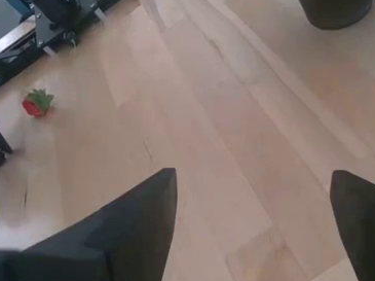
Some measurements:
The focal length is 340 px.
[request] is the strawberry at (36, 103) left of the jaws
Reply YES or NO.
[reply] YES
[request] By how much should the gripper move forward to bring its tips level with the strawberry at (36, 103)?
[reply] 35.2 cm
